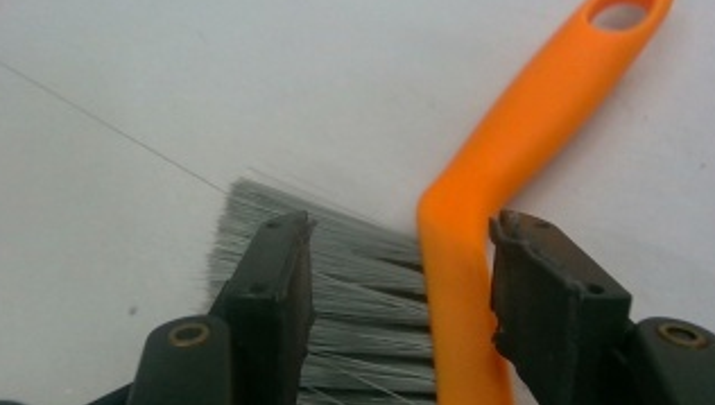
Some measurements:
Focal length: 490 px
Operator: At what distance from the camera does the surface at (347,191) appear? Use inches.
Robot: 6.1 inches
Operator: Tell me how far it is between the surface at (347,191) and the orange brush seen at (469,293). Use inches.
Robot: 2.4 inches
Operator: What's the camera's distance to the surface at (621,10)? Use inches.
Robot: 6.1 inches
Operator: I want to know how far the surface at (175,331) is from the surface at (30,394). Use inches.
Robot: 4.5 inches
